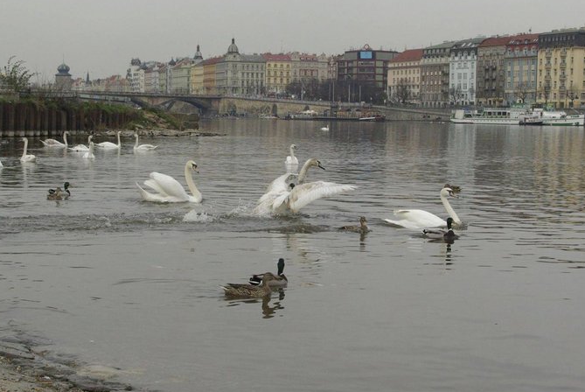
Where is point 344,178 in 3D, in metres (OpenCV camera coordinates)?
(1.78, -0.58, 34.05)

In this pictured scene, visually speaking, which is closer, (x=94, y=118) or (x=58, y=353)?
(x=58, y=353)

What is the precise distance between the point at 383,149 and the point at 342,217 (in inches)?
1620

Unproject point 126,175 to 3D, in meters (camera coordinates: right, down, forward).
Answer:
(-5.58, -0.69, 33.43)

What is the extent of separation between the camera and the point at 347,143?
72.5m

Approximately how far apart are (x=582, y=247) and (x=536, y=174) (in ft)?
68.6

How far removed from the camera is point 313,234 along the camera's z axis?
62.2ft

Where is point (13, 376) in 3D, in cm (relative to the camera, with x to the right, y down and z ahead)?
(-239, 155, 850)

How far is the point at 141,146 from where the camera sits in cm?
5024

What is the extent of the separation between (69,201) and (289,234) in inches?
286

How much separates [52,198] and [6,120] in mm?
41791

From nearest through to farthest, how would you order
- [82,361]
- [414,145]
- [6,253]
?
[82,361]
[6,253]
[414,145]

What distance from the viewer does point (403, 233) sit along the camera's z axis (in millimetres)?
19441

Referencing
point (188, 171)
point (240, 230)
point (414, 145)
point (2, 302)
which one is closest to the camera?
point (2, 302)

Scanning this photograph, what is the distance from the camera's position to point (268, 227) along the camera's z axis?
19404 mm

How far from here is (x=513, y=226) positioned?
2116 cm

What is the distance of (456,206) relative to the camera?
2537 centimetres

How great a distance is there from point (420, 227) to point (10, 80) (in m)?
64.3

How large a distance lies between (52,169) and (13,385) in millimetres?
28419

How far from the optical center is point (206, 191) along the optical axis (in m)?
27.9

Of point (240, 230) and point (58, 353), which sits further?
point (240, 230)

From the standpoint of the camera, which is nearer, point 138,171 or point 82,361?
point 82,361

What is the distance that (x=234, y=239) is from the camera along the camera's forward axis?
18.1 metres
